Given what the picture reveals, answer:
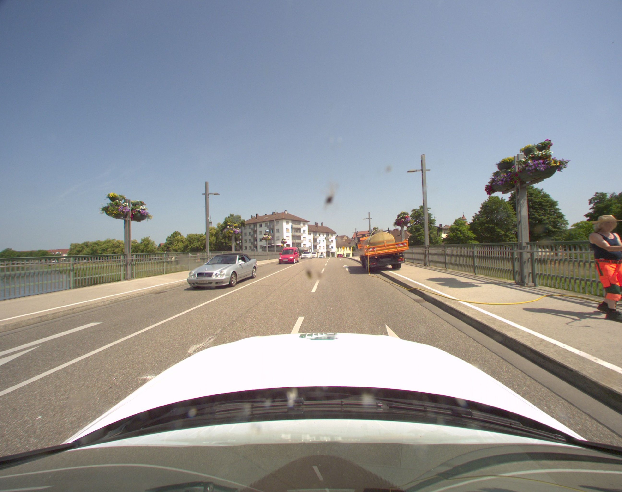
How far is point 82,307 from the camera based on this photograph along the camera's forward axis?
253 inches

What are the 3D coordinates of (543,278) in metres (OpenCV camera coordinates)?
(6.37, 0.92, 6.50)

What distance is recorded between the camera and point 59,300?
721cm

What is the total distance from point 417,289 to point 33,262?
12845 millimetres

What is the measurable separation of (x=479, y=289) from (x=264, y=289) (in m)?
6.88

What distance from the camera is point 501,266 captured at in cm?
815

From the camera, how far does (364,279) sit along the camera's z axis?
10.7m

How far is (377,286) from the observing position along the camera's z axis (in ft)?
28.6

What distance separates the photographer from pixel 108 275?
415 inches

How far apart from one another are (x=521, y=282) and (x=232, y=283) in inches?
405

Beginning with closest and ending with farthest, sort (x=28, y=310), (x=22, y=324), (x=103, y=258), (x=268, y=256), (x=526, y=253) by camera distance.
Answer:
(x=22, y=324) < (x=28, y=310) < (x=526, y=253) < (x=103, y=258) < (x=268, y=256)

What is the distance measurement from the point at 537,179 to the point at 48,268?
637 inches

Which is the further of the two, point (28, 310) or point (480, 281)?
point (480, 281)

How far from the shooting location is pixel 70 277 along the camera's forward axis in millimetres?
9023

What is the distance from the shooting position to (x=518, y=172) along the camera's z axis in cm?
675

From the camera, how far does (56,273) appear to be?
28.1 feet

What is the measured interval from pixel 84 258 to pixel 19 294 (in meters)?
2.31

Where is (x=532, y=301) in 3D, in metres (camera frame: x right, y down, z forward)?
(4.87, 1.25, 5.23)

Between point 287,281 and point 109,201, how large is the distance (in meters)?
9.01

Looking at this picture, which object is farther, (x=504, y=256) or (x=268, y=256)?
(x=268, y=256)

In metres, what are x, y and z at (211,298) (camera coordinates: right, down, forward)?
(-3.22, 1.66, 7.23)

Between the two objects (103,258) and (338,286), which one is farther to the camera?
(103,258)

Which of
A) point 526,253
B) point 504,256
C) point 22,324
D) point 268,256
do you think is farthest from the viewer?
point 268,256
